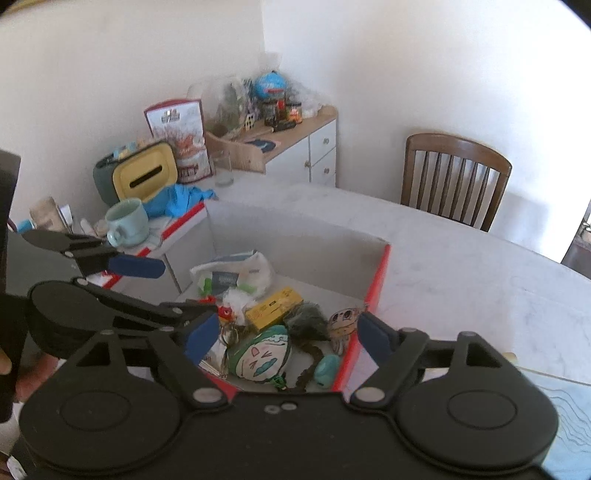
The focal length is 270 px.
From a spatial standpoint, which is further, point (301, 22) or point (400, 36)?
point (301, 22)

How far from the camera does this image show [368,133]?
1.113m

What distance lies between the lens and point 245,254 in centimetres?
37.0

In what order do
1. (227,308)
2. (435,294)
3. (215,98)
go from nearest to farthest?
(227,308) < (435,294) < (215,98)

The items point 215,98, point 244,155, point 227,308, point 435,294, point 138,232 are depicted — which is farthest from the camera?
point 215,98

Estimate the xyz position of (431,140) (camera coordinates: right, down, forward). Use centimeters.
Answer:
(55.3, -43.0, 90.7)

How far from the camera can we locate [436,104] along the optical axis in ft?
2.886

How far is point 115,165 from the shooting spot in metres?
0.502

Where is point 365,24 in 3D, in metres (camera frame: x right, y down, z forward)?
(0.305, -0.912, 0.797)

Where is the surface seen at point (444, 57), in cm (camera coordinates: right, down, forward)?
(59.9, -74.8, 73.5)

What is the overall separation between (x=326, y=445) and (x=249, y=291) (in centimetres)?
34.1

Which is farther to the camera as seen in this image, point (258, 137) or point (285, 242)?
point (258, 137)

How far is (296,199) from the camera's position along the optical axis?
23.69 inches

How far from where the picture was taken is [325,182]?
119.5 cm

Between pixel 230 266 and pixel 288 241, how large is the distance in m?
0.086

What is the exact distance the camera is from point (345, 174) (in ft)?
4.249

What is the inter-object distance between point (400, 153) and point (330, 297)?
969mm

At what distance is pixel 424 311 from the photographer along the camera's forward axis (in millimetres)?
353

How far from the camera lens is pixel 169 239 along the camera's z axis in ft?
1.170

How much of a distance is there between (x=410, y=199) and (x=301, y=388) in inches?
41.68

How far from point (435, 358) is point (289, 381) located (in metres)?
0.244

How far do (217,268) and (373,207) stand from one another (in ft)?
1.169

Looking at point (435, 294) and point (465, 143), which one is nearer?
point (435, 294)
